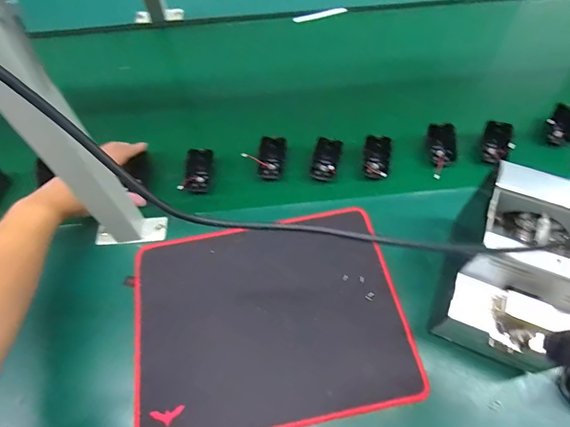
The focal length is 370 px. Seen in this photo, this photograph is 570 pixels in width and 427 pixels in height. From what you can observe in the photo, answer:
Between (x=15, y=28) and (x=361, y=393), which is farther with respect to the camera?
(x=361, y=393)

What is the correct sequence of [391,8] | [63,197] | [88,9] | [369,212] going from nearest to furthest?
[63,197] → [369,212] → [391,8] → [88,9]

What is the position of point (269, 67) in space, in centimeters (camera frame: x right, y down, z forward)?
(-3.6, -32.9, 84.5)

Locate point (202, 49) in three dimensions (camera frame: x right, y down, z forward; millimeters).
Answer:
(-179, -355, 810)

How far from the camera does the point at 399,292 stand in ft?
1.80

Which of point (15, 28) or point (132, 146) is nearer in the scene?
point (15, 28)

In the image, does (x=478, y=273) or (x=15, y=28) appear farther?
(x=478, y=273)

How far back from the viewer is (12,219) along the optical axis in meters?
0.44

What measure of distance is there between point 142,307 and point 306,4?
0.89 meters

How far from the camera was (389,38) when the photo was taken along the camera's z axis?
841 mm

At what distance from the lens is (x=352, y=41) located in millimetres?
845

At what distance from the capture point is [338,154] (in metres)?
0.59

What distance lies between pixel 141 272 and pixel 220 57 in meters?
0.52

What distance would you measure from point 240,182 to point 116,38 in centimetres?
42.4

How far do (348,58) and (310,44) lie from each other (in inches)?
3.79

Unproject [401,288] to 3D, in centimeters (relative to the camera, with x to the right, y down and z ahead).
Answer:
(17.1, 11.0, 54.8)

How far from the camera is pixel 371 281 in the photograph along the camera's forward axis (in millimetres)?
507

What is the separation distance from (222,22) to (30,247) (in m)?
0.61

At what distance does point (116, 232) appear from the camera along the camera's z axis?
0.54m

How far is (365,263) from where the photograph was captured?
513mm

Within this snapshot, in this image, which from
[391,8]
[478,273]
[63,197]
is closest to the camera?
[478,273]

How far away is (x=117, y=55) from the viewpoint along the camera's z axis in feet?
2.46

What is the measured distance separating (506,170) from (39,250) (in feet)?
1.78
